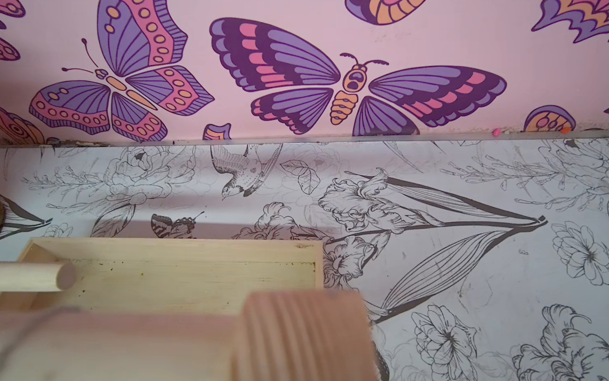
(1) Now find how far pixel <331, 173> is from pixel <590, 193>. Use centimetres.
Solution: around 30 centimeters
(2) How far away does pixel <590, 193> sit from the point where this was shot in centimetres?
Solution: around 32 centimeters
(3) Pixel <394, 310> is how far from pixel <429, 375> in centimetres?
Solution: around 5 centimeters
(4) Can you estimate how far pixel <342, 76> is from pixel <365, 70> in centimetres?
Solution: around 3 centimeters
(5) What distance is pixel <305, 206> from the camera at in centimetres?
Solution: around 35 centimeters
(6) From this vantage point, how far off is pixel <429, 375> in centimetres?
Solution: around 24 centimeters
(7) How much distance separates the camera from pixel <365, 70> in centimetres?
Solution: around 36 centimeters
